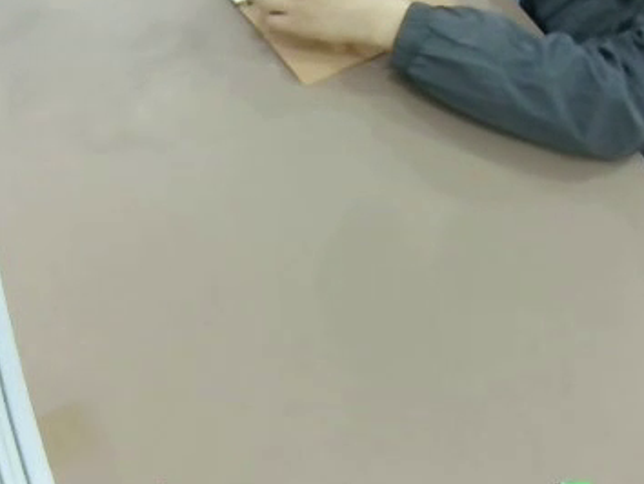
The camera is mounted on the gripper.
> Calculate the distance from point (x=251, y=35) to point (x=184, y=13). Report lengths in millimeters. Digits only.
88
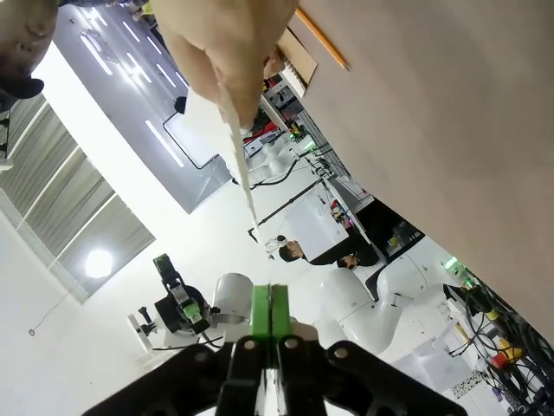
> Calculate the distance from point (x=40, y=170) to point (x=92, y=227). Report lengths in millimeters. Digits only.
1255
